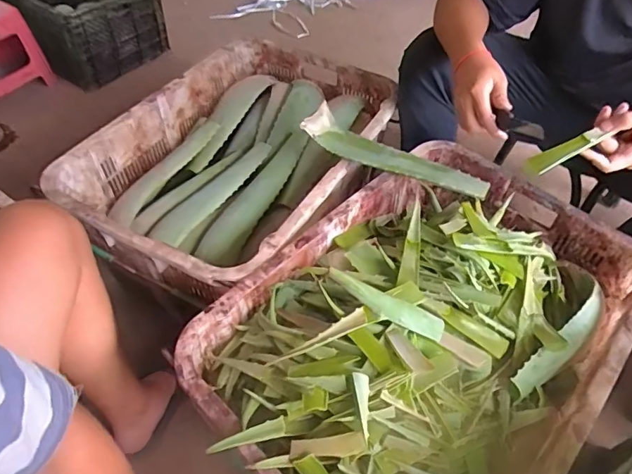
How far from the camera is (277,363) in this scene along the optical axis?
63.3cm

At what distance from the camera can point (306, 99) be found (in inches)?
44.76

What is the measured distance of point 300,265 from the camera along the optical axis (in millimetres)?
789

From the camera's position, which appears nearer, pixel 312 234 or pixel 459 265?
pixel 459 265

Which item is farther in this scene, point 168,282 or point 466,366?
point 168,282

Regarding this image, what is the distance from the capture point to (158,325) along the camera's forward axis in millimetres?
1041

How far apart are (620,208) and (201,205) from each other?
1167 mm

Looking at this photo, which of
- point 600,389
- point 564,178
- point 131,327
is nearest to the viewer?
point 600,389

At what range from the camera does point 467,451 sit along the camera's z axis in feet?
1.916

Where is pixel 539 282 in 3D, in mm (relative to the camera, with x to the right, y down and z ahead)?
(383, 77, 797)

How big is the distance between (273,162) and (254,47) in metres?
0.376

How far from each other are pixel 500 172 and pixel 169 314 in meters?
0.743

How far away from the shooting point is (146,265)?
2.850ft

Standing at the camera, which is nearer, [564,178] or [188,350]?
[188,350]

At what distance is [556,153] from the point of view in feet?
2.101

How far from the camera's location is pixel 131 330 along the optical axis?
1047 mm

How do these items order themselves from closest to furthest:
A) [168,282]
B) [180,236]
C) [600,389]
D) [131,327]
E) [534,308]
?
1. [600,389]
2. [534,308]
3. [168,282]
4. [180,236]
5. [131,327]

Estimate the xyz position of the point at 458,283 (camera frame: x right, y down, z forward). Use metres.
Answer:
(0.212, 0.069, 0.697)

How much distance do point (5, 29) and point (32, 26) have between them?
8.4 cm

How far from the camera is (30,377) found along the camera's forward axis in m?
0.373

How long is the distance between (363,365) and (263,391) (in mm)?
141

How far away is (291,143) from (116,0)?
1.048m

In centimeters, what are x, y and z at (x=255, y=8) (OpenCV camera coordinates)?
(-27.7, -105.0, 212.1)
